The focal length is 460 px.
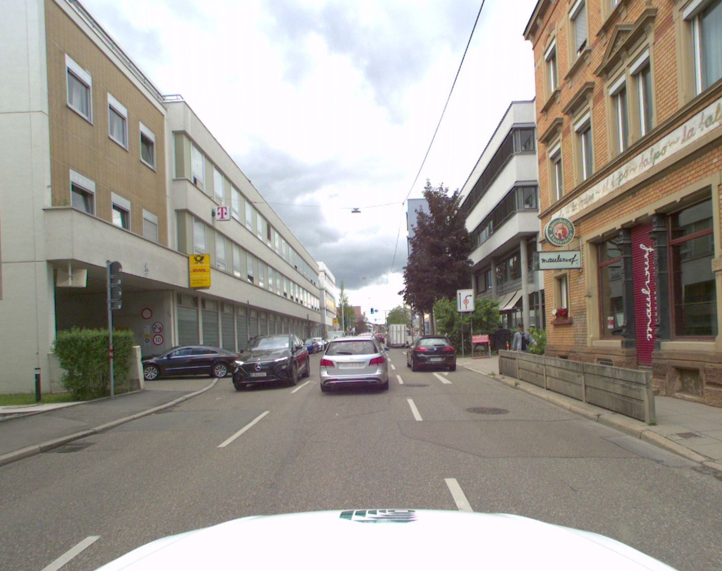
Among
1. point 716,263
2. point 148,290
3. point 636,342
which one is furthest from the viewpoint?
point 148,290

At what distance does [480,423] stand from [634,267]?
592 centimetres

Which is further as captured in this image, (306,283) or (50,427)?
(306,283)

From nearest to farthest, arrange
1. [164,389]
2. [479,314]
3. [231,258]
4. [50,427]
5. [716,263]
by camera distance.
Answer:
[716,263] → [50,427] → [164,389] → [479,314] → [231,258]

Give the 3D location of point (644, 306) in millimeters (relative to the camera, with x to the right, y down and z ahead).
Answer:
(6310, 490, 10165)

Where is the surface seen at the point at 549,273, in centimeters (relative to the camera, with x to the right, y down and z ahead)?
(618, -35, 1515)

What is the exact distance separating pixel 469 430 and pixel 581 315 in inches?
290

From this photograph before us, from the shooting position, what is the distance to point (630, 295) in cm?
1057

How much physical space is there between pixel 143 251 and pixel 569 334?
16263mm

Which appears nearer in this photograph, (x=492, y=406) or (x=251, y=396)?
(x=492, y=406)

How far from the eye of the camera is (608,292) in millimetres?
14995

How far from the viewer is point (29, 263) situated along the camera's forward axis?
1479 cm

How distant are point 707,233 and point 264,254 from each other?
34.7 metres

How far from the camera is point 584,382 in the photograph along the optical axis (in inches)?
346

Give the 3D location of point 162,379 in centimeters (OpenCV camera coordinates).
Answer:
(-807, 382, 1870)

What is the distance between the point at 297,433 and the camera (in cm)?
716

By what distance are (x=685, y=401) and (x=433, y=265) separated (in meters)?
27.1

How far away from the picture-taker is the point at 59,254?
14.7 metres

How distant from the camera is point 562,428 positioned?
7047mm

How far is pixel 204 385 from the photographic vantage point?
16.3 m

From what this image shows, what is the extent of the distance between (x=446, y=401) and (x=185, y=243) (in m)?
18.2

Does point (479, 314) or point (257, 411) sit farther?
point (479, 314)

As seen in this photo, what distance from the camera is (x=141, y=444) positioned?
7252mm
